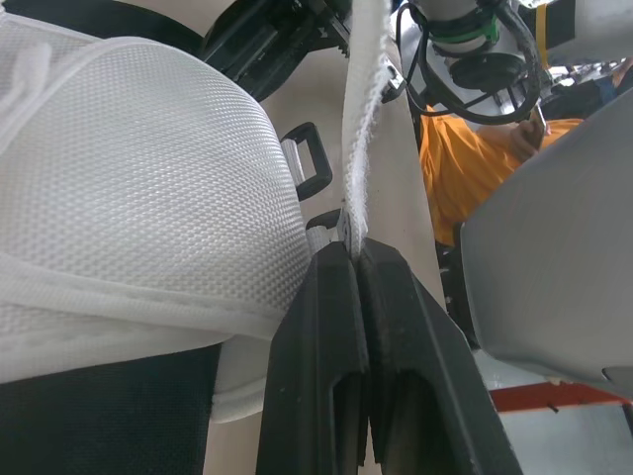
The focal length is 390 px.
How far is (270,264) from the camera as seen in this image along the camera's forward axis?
89 mm

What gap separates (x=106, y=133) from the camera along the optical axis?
0.279 feet

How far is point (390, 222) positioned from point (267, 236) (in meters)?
0.179

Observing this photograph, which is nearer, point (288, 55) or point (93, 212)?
point (93, 212)

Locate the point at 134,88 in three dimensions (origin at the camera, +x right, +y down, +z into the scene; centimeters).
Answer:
(-4.6, -3.7, 9.7)

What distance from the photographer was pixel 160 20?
16.7cm

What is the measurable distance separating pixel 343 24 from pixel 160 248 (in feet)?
0.483

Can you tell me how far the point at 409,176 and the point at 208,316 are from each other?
10.07 inches

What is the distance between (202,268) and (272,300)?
0.017 metres

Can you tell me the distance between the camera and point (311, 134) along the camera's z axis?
0.473 feet

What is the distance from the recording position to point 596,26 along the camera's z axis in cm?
29.7

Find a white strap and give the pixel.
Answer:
(361, 119)

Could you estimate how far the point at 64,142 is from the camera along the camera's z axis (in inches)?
3.08

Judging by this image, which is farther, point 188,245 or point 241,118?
point 241,118

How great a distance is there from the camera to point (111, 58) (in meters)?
0.097

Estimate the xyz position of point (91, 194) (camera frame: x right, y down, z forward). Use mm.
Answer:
(-44, -8, 75)

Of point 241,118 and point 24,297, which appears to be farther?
point 241,118

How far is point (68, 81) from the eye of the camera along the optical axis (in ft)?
0.286
